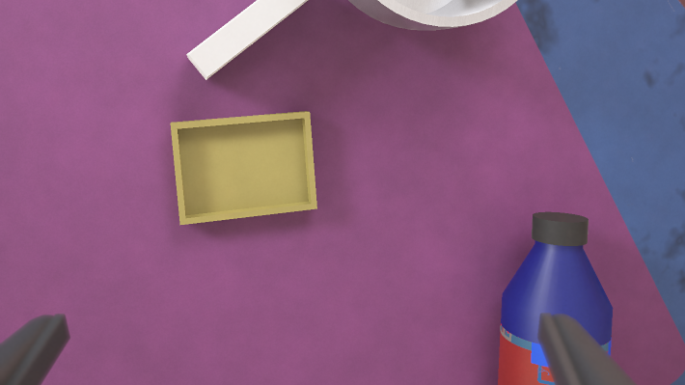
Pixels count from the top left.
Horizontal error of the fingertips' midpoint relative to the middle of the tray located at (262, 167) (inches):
0.5 in
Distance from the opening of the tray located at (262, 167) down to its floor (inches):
0.3 in
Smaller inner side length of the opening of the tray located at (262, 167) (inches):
1.8 in
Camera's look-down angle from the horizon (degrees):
74 deg
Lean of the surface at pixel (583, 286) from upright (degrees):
61 deg
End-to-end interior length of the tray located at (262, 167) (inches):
2.6 in
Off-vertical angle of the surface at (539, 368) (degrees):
45 deg
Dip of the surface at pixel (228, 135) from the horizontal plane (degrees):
0 deg
